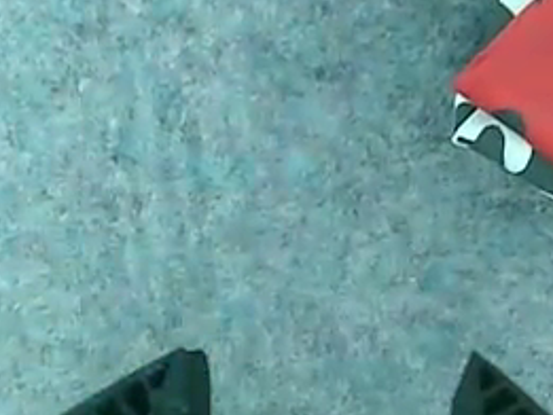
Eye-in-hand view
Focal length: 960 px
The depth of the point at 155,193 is 9 inches.
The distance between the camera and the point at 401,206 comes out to 10 inches.
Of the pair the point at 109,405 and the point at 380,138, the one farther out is the point at 380,138.
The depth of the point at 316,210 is 10 inches.
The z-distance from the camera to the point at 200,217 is 10 inches.
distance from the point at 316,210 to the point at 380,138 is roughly 1 inch
